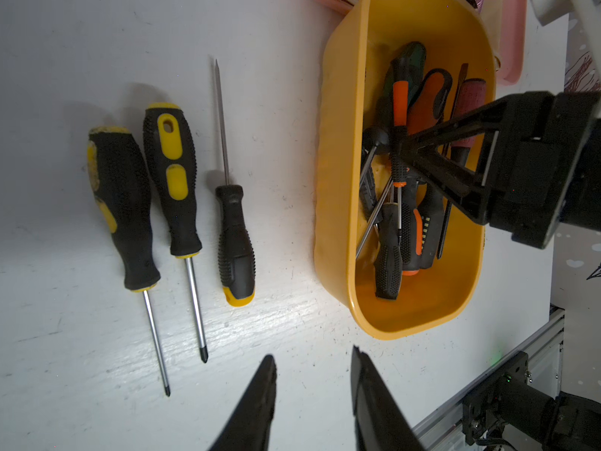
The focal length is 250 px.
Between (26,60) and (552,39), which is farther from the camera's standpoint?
(552,39)

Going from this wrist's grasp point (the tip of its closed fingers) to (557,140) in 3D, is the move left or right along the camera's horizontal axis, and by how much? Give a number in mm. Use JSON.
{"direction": "right", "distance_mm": 108}

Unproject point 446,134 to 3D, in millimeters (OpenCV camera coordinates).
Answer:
(92, -54, 154)

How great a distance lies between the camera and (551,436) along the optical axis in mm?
319

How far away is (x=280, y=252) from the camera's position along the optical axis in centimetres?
20.3

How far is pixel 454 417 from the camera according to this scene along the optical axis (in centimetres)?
35.6

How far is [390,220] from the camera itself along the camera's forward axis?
0.225m

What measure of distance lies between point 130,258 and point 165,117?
0.242 ft

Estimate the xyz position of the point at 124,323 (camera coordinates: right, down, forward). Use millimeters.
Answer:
(-105, 55, 159)

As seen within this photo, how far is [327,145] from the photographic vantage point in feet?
0.612

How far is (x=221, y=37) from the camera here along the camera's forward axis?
16.9 centimetres

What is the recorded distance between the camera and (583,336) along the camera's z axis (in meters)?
0.534

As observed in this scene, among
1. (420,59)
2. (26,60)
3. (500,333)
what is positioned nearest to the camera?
(26,60)

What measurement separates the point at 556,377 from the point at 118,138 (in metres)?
0.888

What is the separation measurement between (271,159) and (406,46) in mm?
162

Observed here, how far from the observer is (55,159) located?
138mm

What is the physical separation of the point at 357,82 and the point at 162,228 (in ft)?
0.475

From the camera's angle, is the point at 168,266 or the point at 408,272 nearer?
the point at 168,266

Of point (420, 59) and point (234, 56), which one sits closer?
point (234, 56)

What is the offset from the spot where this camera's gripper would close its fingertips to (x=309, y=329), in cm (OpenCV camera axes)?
(0.3, 3.6, 12.8)

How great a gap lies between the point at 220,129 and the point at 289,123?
0.173ft

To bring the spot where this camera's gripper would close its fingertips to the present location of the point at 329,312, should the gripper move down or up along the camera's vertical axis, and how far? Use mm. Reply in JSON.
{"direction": "down", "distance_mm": 26}

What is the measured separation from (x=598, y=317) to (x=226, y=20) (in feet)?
2.737

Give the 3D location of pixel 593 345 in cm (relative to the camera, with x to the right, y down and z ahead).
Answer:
(64.7, 24.7, 52.3)

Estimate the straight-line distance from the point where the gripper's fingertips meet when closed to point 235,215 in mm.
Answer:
103

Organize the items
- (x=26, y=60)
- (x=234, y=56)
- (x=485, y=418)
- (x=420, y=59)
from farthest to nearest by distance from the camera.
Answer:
(x=485, y=418)
(x=420, y=59)
(x=234, y=56)
(x=26, y=60)

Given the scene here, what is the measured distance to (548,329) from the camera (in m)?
0.518
